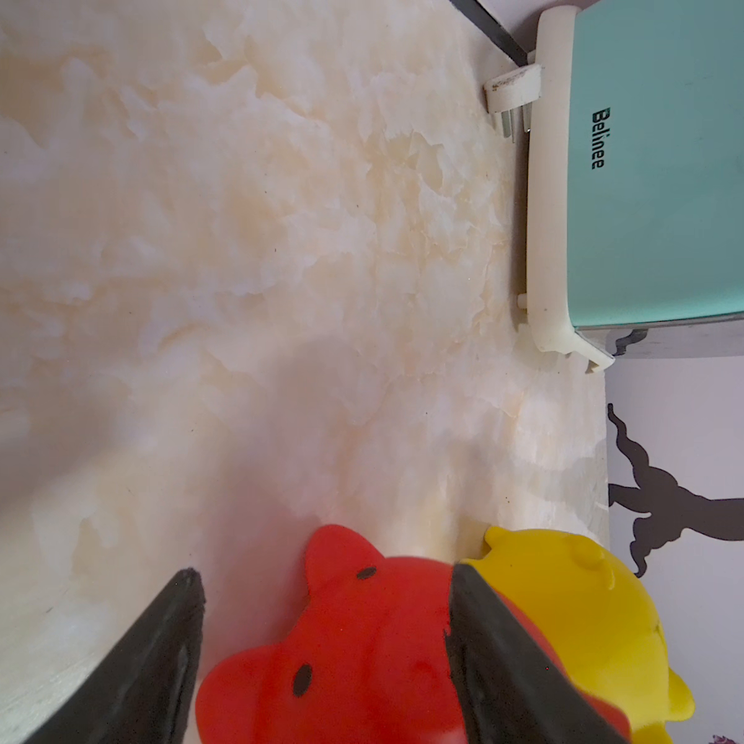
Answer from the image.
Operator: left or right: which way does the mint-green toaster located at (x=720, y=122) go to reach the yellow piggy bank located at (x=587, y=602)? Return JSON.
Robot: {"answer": "left"}
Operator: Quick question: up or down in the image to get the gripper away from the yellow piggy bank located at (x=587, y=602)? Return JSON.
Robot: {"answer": "up"}
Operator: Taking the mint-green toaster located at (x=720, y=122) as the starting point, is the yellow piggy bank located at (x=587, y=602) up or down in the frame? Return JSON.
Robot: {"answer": "down"}
